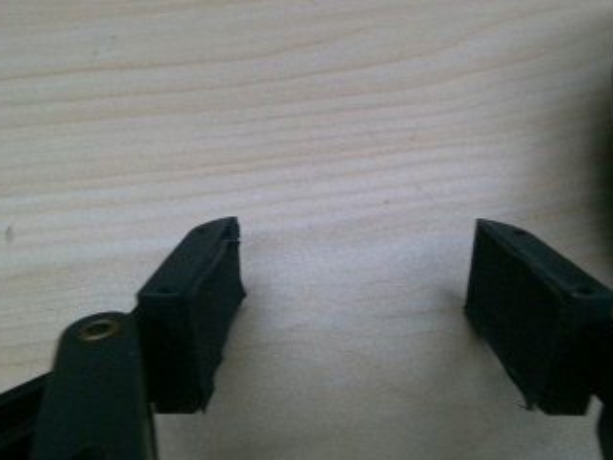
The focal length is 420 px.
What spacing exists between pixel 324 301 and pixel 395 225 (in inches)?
1.24

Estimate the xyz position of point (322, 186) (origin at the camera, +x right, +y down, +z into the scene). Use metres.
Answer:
(0.005, -0.013, 0.129)

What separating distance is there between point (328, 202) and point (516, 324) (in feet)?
0.216

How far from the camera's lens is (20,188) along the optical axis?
132 millimetres

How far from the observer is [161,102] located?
149mm

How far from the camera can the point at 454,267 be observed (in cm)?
11.4

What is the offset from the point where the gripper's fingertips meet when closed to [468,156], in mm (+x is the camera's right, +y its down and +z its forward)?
(39, -32, 20)

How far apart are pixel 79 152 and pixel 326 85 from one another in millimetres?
87

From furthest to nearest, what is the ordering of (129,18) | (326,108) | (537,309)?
(129,18) → (326,108) → (537,309)

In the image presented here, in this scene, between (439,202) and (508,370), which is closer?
(508,370)

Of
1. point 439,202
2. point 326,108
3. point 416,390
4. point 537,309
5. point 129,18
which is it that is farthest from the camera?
point 129,18

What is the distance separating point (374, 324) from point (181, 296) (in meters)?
0.057

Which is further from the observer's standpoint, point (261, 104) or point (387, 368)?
point (261, 104)

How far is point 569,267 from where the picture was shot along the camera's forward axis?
0.070 m

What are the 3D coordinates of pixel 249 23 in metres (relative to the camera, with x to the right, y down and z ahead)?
(-0.023, -0.084, 0.170)

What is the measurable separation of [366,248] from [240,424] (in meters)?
0.056

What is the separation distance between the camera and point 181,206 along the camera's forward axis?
5.02 inches

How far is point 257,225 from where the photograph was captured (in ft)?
0.405

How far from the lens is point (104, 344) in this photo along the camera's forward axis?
0.207 ft

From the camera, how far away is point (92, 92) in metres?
0.152

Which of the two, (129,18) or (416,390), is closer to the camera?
(416,390)

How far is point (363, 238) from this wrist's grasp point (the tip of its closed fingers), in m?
0.009

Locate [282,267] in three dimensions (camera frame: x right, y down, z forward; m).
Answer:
(-0.007, 0.010, 0.116)

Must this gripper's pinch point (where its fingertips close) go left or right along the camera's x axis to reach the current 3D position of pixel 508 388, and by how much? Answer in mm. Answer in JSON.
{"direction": "right", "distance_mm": 35}

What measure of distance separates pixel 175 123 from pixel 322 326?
0.284ft

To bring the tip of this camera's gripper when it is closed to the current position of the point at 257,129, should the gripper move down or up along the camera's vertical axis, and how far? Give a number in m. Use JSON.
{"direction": "up", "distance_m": 0.042}

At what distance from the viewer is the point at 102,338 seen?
0.065 metres
